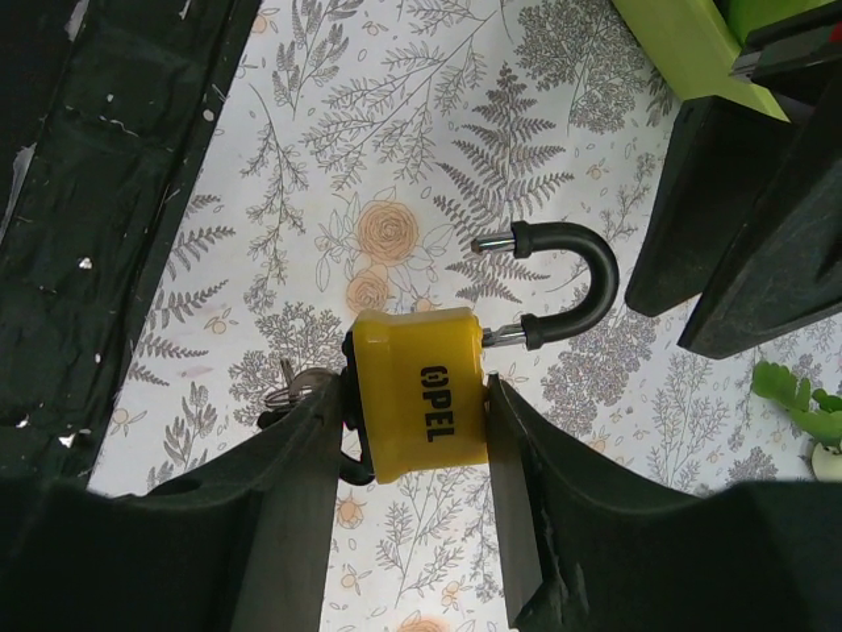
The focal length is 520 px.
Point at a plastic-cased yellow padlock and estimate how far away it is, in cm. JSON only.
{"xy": [419, 369], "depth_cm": 14.0}
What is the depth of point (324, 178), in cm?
31.1
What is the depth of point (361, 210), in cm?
31.9
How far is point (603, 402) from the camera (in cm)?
39.0
